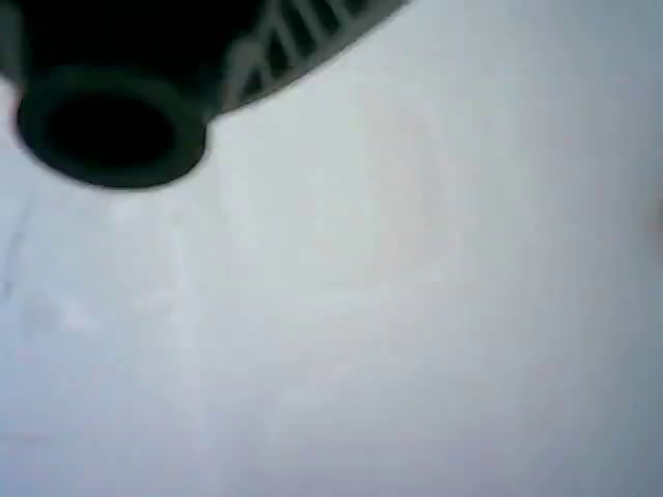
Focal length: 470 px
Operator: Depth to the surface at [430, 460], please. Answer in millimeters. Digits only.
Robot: 264
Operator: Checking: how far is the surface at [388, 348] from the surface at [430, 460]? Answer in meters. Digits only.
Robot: 0.071
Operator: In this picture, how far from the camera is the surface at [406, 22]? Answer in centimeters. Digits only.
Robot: 21.7
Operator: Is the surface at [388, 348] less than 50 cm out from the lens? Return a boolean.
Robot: True
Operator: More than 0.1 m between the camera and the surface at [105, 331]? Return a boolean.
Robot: True
